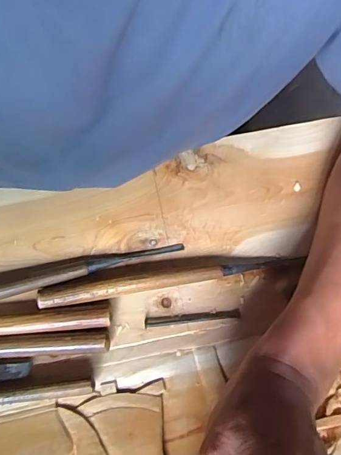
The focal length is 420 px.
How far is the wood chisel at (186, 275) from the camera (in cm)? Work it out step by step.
Opposite edges: (37, 305), (303, 256)
Actual span ~ 23.0 cm
Span in pixels = sqrt((303 - 37)**2 + (305 - 256)**2) = 270 px
Depth = focal length * actual span / span in pixels = 420 * 23.0 / 270 = 35.8 cm
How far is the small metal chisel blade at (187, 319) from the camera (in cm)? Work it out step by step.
Opposite edges: (144, 323), (240, 313)
Actual span ~ 8.2 cm
Span in pixels = sqrt((240 - 144)**2 + (323 - 313)**2) = 97 px
Depth = focal length * actual span / span in pixels = 420 * 8.2 / 97 = 35.5 cm
